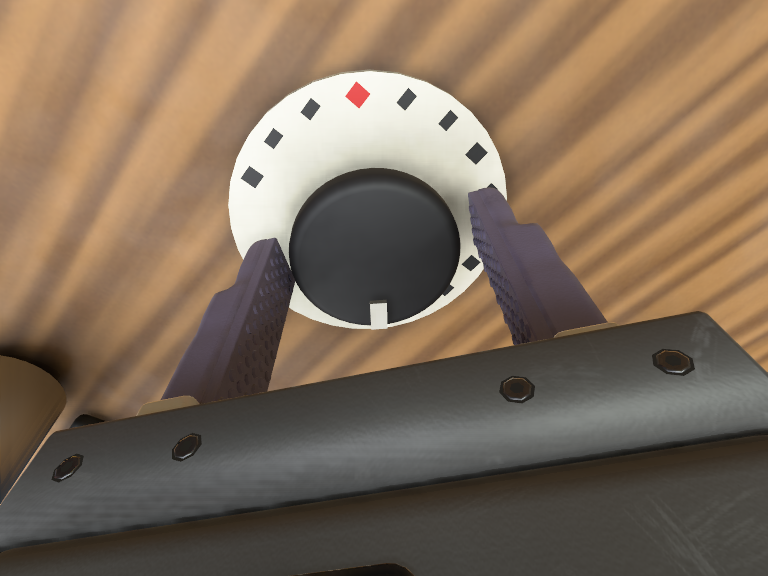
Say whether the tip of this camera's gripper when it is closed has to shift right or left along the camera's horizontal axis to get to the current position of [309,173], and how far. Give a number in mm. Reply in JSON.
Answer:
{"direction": "left", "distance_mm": 25}

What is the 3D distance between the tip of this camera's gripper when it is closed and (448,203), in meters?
0.036

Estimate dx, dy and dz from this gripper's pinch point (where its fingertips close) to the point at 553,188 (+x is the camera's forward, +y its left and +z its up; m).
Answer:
(0.022, -0.073, 0.023)

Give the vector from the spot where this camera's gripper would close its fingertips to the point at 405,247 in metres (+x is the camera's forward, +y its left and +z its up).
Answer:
(-0.010, -0.010, -0.004)

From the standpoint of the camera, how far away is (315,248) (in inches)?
5.47

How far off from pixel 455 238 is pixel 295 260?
0.179 ft

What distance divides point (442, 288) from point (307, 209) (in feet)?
0.183

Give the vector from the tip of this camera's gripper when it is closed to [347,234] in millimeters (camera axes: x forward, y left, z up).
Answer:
(-15, 9, 0)

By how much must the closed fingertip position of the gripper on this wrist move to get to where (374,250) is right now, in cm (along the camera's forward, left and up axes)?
(-1.0, 0.0, -0.5)

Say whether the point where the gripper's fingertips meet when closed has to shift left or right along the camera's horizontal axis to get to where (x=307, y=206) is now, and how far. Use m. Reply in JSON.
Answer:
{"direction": "left", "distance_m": 0.021}

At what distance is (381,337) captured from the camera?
0.212 metres

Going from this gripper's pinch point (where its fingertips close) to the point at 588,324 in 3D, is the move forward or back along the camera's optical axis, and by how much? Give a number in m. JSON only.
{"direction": "back", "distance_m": 0.070}

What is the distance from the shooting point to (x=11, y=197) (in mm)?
157

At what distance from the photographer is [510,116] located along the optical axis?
0.509 ft

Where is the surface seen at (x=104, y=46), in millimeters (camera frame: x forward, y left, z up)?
(132, 88, 76)

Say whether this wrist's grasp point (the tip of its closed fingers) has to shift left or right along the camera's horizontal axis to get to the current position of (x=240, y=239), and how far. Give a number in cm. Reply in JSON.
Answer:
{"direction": "left", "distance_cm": 5.4}

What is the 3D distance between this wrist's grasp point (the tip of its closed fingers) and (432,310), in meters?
0.059

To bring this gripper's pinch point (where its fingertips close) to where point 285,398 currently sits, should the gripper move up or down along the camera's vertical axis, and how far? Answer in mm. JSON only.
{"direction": "down", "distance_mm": 36}

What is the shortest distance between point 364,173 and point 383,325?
0.057m

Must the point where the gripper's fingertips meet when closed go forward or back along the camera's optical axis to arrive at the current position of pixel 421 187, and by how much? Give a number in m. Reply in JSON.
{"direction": "back", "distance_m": 0.019}
